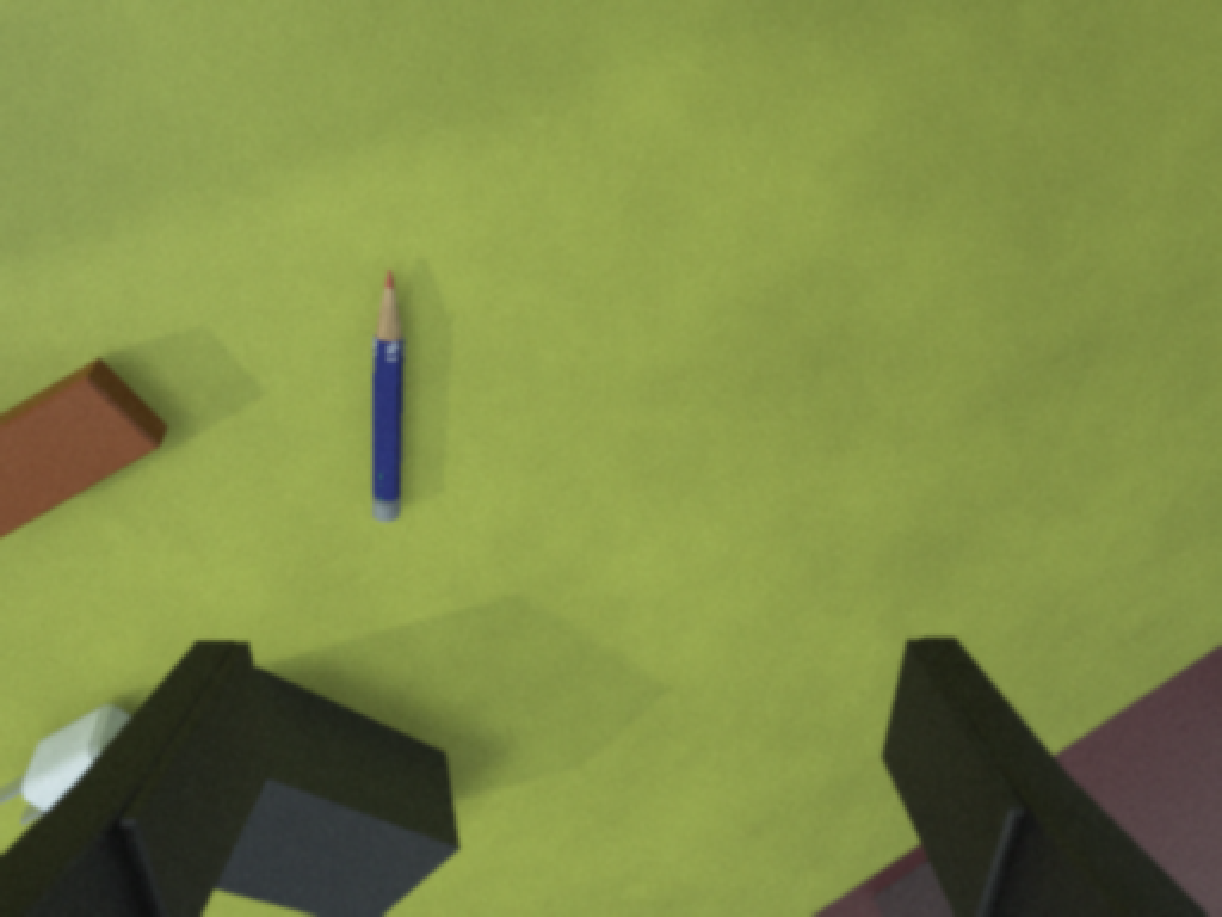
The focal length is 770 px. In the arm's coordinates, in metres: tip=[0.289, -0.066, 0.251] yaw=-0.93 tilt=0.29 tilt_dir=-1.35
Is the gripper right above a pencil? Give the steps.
Pencil: pixel (387, 409)
Where the gripper would land: (451, 325)
Error right in the image ≈ -0.022 m
Error up in the image ≈ -0.023 m
Image right, in the arm's axes = (cos(yaw), sin(yaw)) = (cos(-0.93), sin(-0.93)) = (0.598, -0.802)
Image up, in the arm's axes = (-sin(yaw), cos(yaw)) = (0.802, 0.598)
Move = error right × image right + error up × image up = -0.022 × (0.598, -0.802) + (-0.023) × (0.802, 0.598) = (-0.032, 0.004) m
Goal = tip + move = (0.289, -0.066) + (-0.032, 0.004) = (0.257, -0.062) m
Length of the move = √((-0.032)² + 0.004²) = 0.032 m
Lined up (within 0.02 m)? 0.032 ≥ 0.02, so no
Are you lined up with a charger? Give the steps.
Charger: pixel (63, 760)
Where the gripper would land: (451, 325)
Error right in the image ≈ -0.141 m
Error up in the image ≈ -0.133 m
Image right, in the arm's axes = (cos(yaw), sin(yaw)) = (cos(-0.93), sin(-0.93)) = (0.598, -0.802)
Image up, in the arm's axes = (-sin(yaw), cos(yaw)) = (0.802, 0.598)
Move = error right × image right + error up × image up = -0.141 × (0.598, -0.802) + (-0.133) × (0.802, 0.598) = (-0.191, 0.034) m
Goal = tip + move = (0.289, -0.066) + (-0.191, 0.034) = (0.098, -0.032) m
Length of the move = √((-0.191)² + 0.034²) = 0.194 m
Lined up (within 0.02 m)? 0.194 ≥ 0.02, so no
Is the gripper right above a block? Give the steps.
Block: pixel (70, 440)
Where the gripper would land: (451, 325)
Error right in the image ≈ -0.107 m
Error up in the image ≈ -0.018 m
Image right, in the arm's axes = (cos(yaw), sin(yaw)) = (cos(-0.93), sin(-0.93)) = (0.598, -0.802)
Image up, in the arm's axes = (-sin(yaw), cos(yaw)) = (0.802, 0.598)
Move = error right × image right + error up × image up = -0.107 × (0.598, -0.802) + (-0.018) × (0.802, 0.598) = (-0.078, 0.075) m
Goal = tip + move = (0.289, -0.066) + (-0.078, 0.075) = (0.211, 0.009) m
Length of the move = √((-0.078)² + 0.075²) = 0.108 m
Lined up (within 0.02 m)? 0.108 ≥ 0.02, so no
